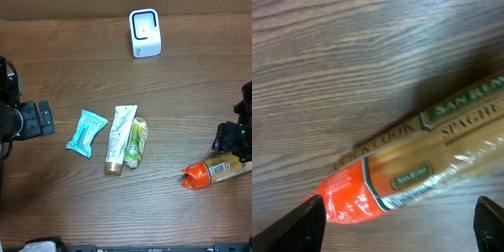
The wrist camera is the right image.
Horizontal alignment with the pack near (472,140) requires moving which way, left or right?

right

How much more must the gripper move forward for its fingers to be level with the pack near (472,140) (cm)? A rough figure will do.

4

